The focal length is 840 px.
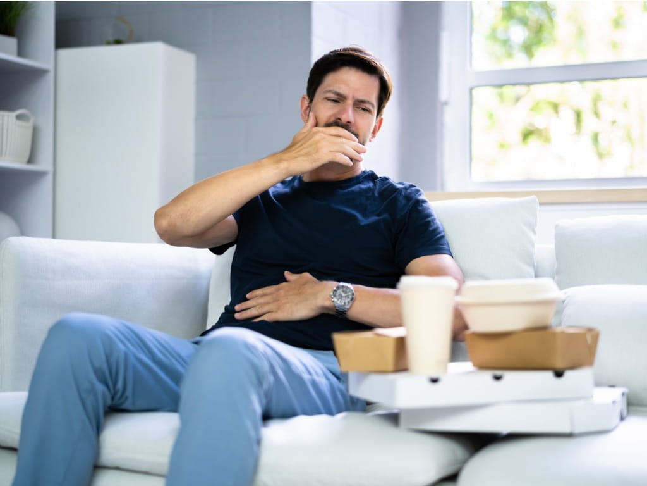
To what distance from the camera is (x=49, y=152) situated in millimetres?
3219

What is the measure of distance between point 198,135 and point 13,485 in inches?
80.3

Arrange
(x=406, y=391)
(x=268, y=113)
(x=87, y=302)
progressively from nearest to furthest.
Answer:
(x=406, y=391) → (x=87, y=302) → (x=268, y=113)

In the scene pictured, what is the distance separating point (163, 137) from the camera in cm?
305

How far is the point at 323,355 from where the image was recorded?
1.70 meters

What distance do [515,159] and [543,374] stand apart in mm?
2260

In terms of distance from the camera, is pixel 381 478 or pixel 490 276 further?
pixel 490 276

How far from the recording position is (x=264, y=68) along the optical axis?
3.04 meters

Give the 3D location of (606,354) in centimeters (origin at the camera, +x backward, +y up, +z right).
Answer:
(-159, -21, 54)

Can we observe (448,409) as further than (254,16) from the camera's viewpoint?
No

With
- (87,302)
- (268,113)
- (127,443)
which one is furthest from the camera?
(268,113)

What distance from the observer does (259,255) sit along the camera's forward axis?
191 cm

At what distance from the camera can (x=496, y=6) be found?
3.39m

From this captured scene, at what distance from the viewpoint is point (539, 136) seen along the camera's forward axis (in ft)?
10.9

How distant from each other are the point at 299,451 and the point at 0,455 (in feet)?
2.04

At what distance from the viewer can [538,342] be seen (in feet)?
3.91

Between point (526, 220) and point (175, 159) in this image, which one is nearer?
point (526, 220)

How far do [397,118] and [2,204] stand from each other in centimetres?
160

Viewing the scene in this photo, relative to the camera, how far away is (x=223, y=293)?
2.12 m

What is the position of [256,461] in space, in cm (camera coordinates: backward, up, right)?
(-124, -32, -10)

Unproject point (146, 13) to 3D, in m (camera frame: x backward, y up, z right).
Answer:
(-3.27, 0.89, -0.69)

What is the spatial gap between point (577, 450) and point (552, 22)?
8.07ft

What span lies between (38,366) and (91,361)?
0.08 m
